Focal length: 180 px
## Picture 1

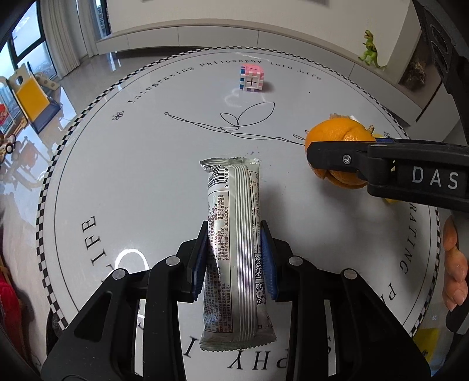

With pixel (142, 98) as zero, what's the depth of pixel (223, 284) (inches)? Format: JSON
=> {"answer_in": -7.1}
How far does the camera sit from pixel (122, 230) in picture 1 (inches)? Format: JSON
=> {"answer_in": 6.2}
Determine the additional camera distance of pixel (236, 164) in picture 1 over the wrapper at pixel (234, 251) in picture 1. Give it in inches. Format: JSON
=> {"answer_in": 1.1}
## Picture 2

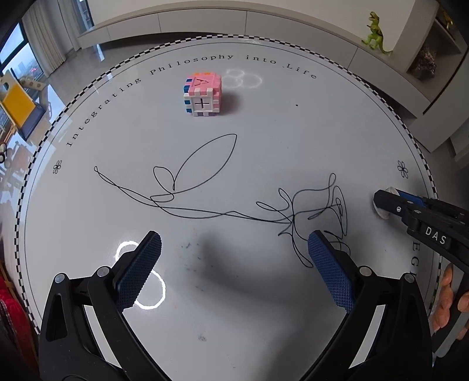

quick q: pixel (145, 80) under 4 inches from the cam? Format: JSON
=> {"answer": false}
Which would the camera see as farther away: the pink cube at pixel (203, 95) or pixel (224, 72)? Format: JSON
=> {"answer": "pixel (224, 72)"}
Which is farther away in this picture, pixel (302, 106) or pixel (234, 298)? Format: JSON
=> {"answer": "pixel (302, 106)"}
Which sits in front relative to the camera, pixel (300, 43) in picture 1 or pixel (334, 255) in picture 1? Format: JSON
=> {"answer": "pixel (334, 255) in picture 1"}
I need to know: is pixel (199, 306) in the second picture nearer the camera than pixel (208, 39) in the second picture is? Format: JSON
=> {"answer": true}
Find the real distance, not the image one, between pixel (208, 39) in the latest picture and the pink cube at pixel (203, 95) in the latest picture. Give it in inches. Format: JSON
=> {"answer_in": 10.3}
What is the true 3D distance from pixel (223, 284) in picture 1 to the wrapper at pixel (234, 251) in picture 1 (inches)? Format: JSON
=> {"answer_in": 0.8}
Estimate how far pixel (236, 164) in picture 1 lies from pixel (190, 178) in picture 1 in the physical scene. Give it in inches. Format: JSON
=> {"answer_in": 3.4}
